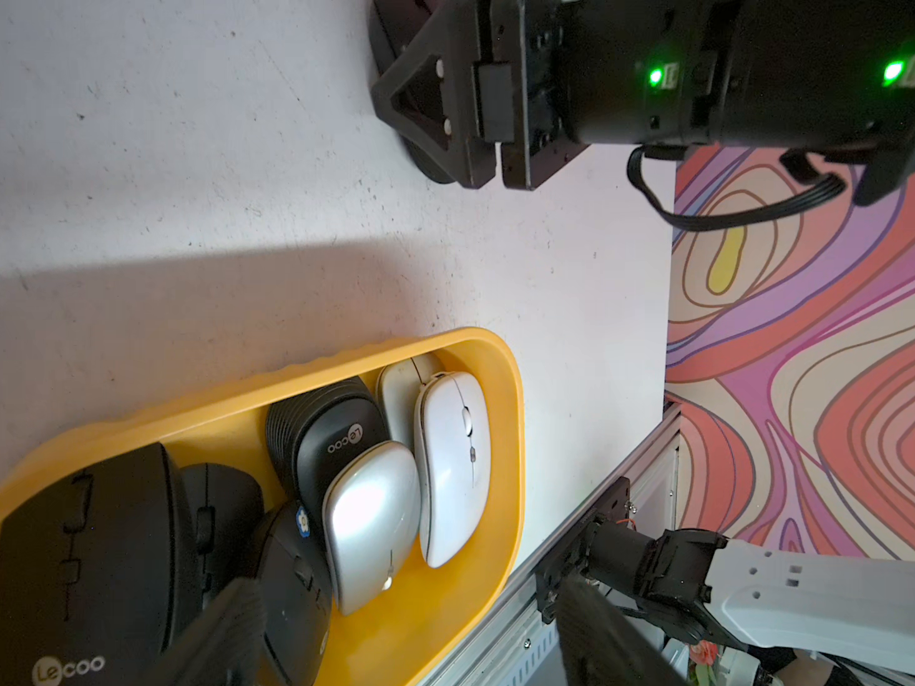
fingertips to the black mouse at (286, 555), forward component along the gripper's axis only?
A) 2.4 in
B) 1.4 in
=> A)
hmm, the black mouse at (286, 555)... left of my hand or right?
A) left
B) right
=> A)
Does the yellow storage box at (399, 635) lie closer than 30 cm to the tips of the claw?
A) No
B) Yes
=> B)
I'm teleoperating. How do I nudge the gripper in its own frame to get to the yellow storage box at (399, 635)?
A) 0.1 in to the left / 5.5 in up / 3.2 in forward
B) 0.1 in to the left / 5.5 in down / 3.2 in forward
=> B)
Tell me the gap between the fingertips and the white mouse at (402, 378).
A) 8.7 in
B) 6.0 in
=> B)
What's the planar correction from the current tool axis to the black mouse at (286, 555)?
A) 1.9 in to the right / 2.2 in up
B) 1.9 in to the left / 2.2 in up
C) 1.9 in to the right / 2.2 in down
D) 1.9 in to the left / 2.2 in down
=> D)
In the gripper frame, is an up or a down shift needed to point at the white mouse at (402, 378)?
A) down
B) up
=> A)
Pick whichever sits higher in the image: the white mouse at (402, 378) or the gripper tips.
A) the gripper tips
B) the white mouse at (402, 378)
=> B)
